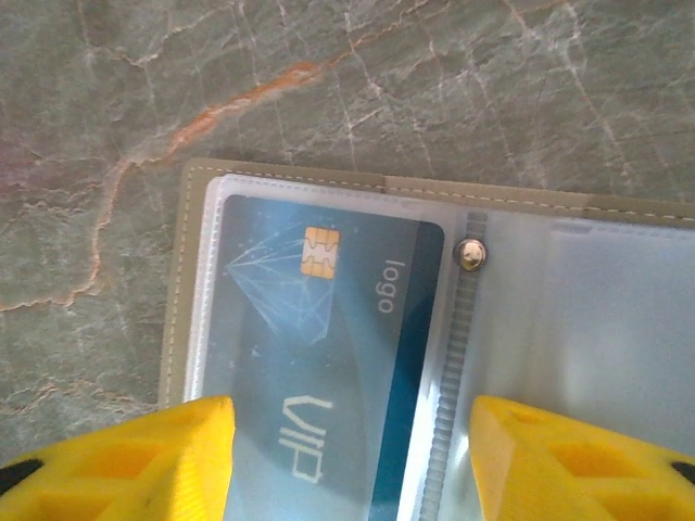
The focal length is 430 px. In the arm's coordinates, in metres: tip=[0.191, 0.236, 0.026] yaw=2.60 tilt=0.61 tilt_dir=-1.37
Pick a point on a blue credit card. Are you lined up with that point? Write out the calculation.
Blue credit card: pixel (324, 293)
Spot straight below the gripper: (373, 399)
Error right in the image ≈ -0.013 m
Error up in the image ≈ 0.025 m
Image right, in the arm's axes = (cos(yaw), sin(yaw)) = (cos(2.60), sin(2.60)) = (-0.857, 0.516)
Image up, in the arm's axes = (-sin(yaw), cos(yaw)) = (-0.516, -0.857)
Move = error right · image right + error up · image up = -0.013 · (-0.857, 0.516) + 0.025 · (-0.516, -0.857) = (-0.002, -0.028) m
Target = tip + move = (0.191, 0.236) + (-0.002, -0.028) = (0.189, 0.208) m
Length of the move = √((-0.002)² + (-0.028)²) = 0.028 m
Lined up (within 0.02 m)? 0.028 ≥ 0.02, so no
